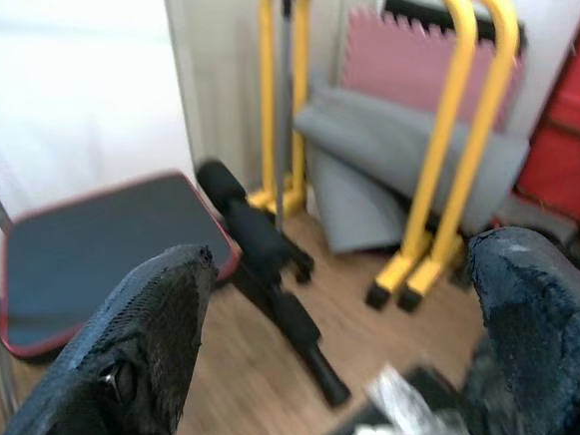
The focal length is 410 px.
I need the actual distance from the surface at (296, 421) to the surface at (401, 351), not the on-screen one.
31.2 centimeters
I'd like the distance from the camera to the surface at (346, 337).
103.1 centimeters
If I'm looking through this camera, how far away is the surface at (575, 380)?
6.2 centimeters
